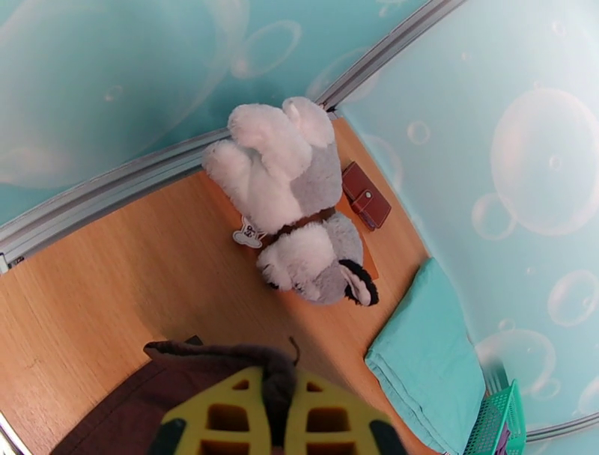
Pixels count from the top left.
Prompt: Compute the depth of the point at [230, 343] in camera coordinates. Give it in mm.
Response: 310 mm.

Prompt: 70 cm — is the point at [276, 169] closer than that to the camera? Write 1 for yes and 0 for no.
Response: 1

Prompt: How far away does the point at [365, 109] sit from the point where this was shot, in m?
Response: 0.609 m.

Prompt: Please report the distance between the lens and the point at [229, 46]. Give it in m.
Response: 0.281 m.

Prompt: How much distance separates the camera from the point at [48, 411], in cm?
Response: 17.8 cm.

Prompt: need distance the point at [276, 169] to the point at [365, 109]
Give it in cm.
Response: 40.7 cm.

